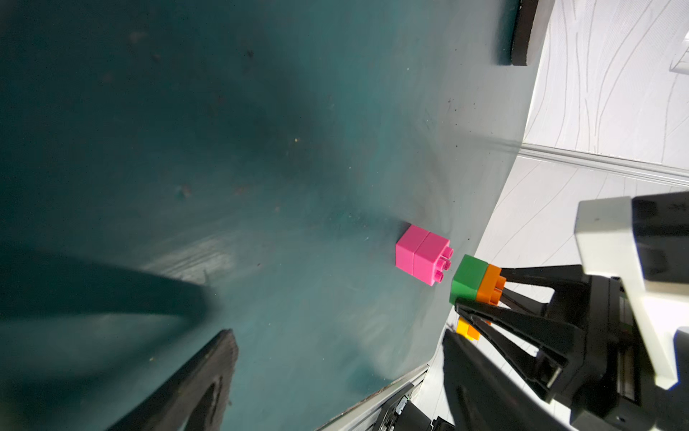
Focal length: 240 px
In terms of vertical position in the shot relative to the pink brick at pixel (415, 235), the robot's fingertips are further down.
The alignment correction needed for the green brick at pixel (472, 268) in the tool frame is 110 millimeters to the right and 46 millimeters down.
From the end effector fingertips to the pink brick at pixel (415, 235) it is 143 millimeters.
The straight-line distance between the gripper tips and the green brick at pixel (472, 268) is 154 millimeters.
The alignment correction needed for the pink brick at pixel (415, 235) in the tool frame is 66 millimeters to the right and 31 millimeters down.
